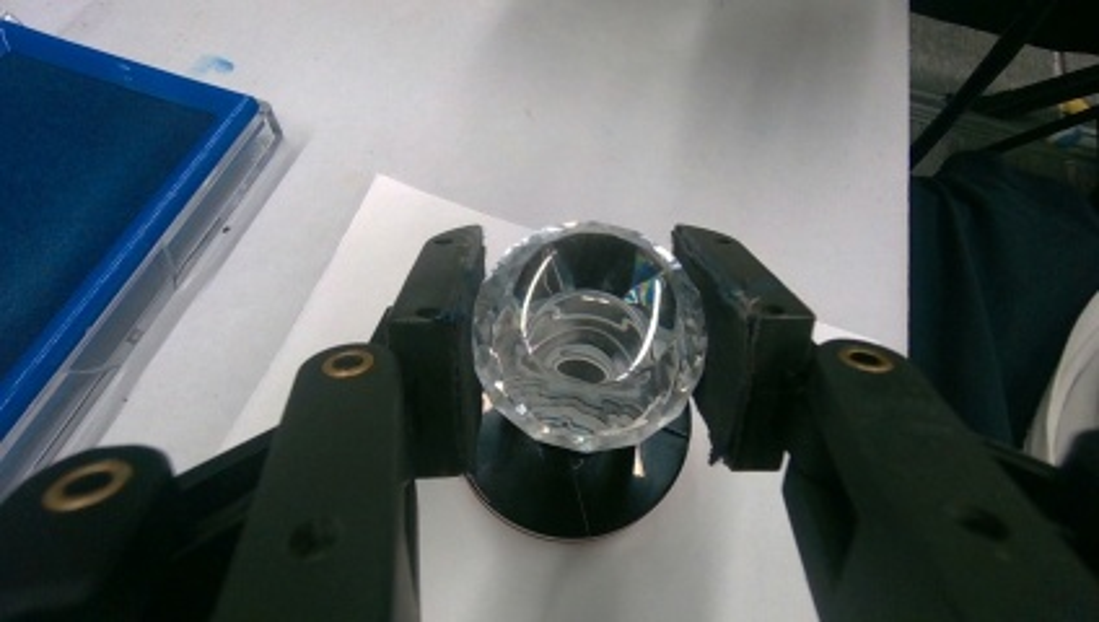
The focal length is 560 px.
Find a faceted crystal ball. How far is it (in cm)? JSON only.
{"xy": [589, 322], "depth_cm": 9.0}
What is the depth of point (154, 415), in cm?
13.3
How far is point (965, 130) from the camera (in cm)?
105.7
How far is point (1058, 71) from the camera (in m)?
1.16
